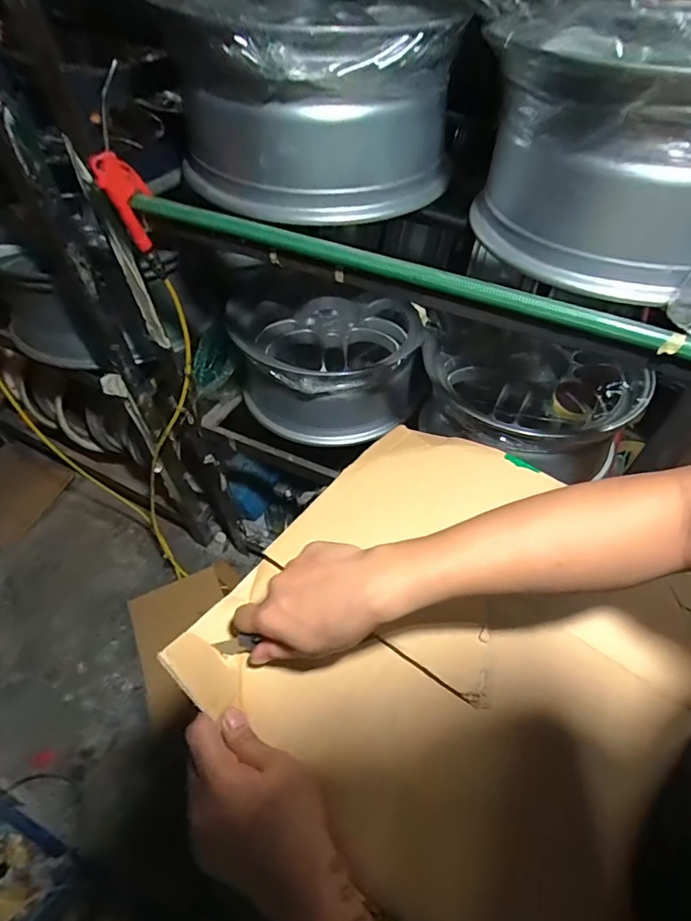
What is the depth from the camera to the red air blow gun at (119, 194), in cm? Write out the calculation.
Edge pixels: (92, 155), (152, 250)
True span parallel to the image plane ≈ 16.8 cm
Span in pixels = √((152 − 92)² + (250 − 155)²) = 112 px
Focal length ≈ 470 px
Depth = focal length × true span ÷ span in pixels = 470 × 16.8 ÷ 112 = 70.5 cm
